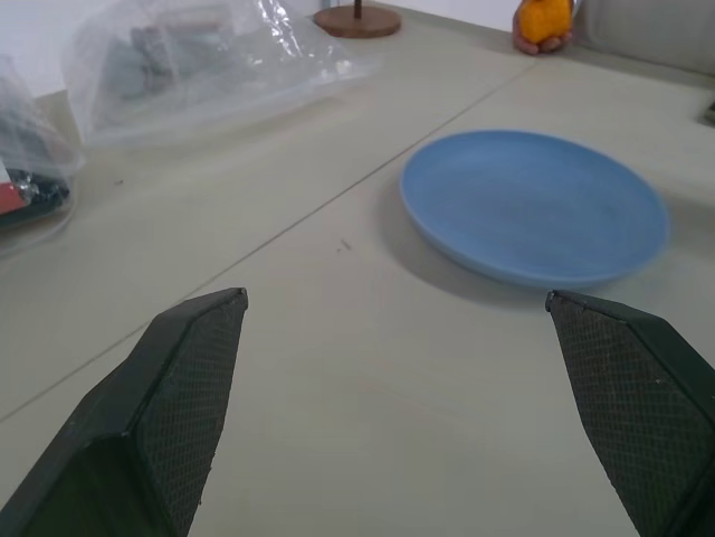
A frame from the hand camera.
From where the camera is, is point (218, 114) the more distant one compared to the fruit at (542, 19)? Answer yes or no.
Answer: no
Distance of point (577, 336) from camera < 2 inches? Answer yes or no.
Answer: no
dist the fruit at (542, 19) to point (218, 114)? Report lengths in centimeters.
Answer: The distance is about 46.1 centimeters.
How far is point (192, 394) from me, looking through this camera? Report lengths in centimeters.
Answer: It's roughly 7.1 centimeters from the lens.
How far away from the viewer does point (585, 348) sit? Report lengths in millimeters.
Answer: Point (585, 348) sits about 87 millimeters away.
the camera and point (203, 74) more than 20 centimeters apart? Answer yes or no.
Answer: yes
